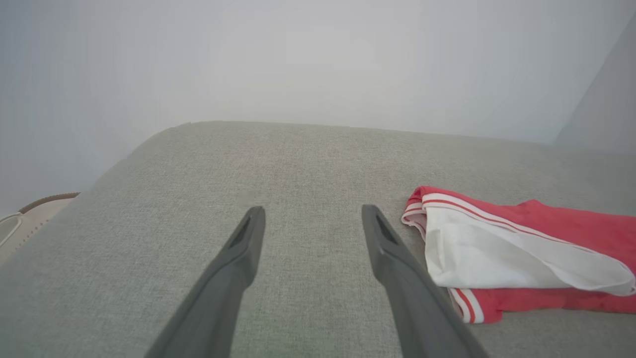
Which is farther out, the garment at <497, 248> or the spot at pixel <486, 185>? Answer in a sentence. Of the two, the garment at <497, 248> and the spot at pixel <486, 185>, the farther is the spot at pixel <486, 185>.
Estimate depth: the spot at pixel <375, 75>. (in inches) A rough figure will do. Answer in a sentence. The camera is separated from the spot at pixel <375, 75> by 23 inches.
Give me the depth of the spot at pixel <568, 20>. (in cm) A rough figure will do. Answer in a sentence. From the viewpoint of this photo, the spot at pixel <568, 20> is 50 centimeters away.
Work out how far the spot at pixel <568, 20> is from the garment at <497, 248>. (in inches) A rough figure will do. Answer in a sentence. The garment at <497, 248> lies at a distance from the spot at pixel <568, 20> of about 26 inches.
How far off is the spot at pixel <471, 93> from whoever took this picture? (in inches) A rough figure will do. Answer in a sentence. From the viewpoint of this photo, the spot at pixel <471, 93> is 24 inches away.
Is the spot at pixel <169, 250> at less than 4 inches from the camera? nope
